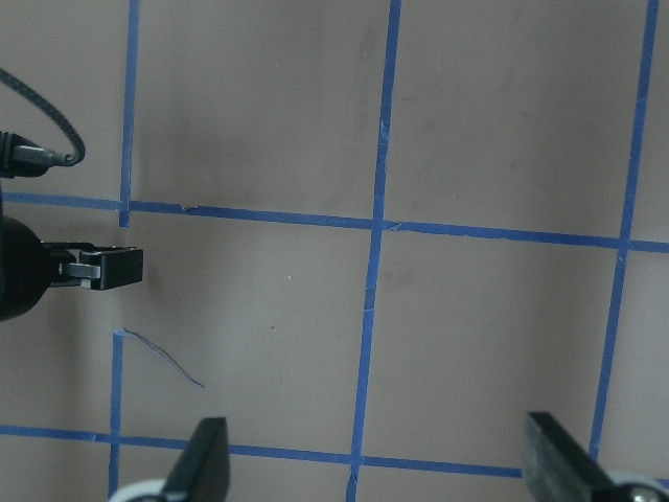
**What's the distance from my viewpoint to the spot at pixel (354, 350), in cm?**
48.1 centimeters

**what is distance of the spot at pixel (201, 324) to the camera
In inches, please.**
19.0 inches

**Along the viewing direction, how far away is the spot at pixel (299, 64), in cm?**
45.4 centimeters

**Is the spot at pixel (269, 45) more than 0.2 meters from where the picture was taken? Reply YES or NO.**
YES

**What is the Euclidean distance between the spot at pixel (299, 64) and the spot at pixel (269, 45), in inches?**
1.3 inches

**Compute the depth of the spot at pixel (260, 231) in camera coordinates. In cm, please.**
47.1 centimeters

